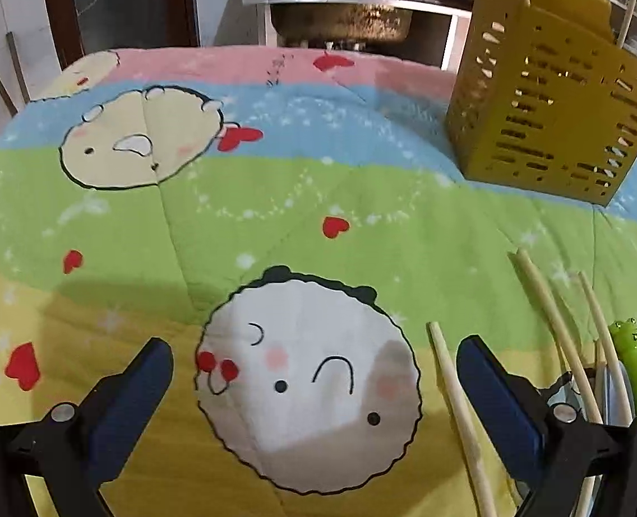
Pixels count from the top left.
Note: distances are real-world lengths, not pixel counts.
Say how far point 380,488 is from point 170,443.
8.1 centimetres.
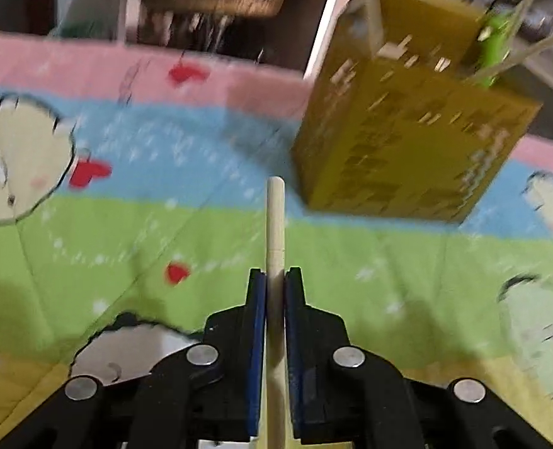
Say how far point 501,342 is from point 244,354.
23.9 centimetres.
